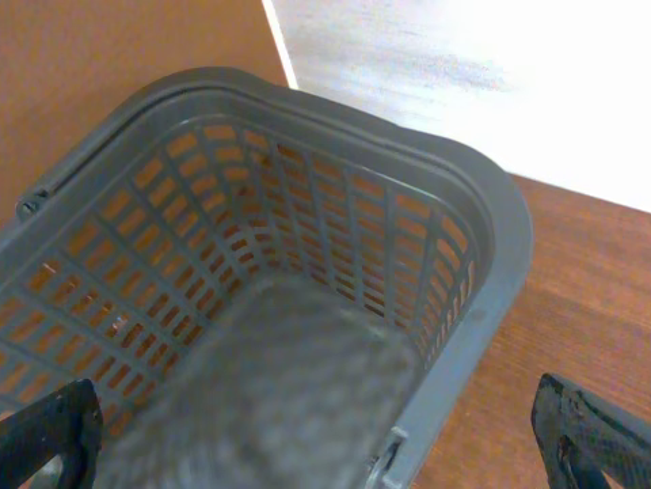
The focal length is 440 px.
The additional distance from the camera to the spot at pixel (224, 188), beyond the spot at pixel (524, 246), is 177 millimeters.
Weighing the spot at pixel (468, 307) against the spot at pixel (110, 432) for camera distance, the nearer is the spot at pixel (468, 307).
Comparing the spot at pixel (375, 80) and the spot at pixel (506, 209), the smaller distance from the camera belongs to the spot at pixel (506, 209).
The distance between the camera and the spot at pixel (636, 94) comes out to 429 millimeters.
